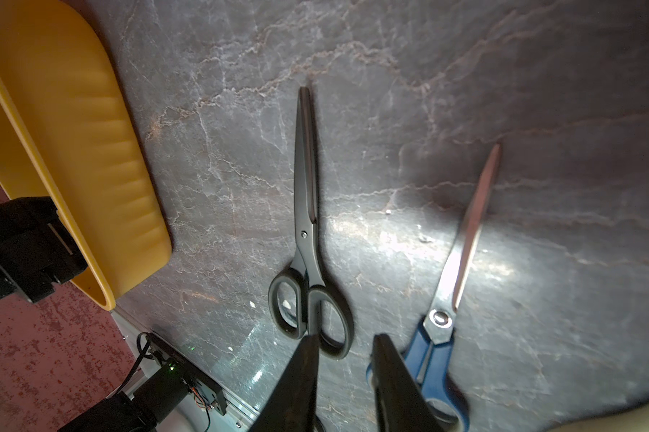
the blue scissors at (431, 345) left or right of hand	right
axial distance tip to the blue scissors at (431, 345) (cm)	3.0
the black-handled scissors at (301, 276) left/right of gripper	left
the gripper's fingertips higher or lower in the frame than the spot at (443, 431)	higher
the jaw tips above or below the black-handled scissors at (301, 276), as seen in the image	below
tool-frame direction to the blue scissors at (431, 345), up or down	down
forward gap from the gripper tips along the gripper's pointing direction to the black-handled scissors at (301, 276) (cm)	6.9
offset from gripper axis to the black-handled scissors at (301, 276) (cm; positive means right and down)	[-2.9, 2.4]
